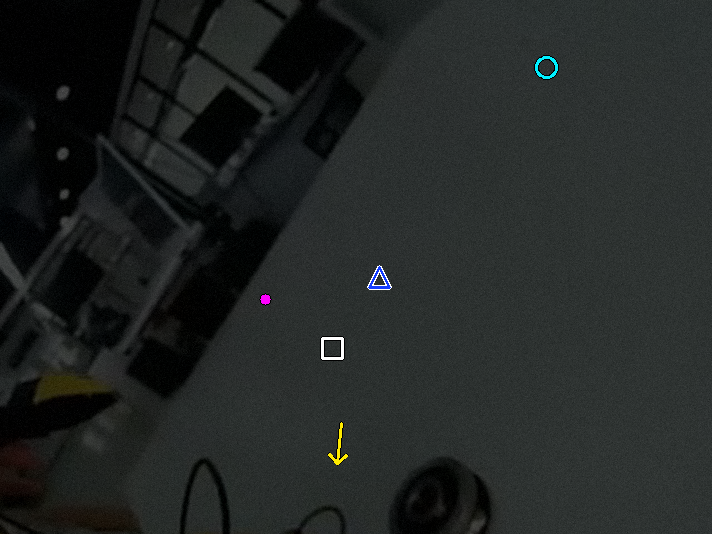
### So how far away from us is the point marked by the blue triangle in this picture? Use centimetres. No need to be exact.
39

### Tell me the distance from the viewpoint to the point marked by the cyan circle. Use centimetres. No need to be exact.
38

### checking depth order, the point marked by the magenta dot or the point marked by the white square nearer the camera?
point marked by the white square

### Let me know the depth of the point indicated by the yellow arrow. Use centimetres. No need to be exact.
26

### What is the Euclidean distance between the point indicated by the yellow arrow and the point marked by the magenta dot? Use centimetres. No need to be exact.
36

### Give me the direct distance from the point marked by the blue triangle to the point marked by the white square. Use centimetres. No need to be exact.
7

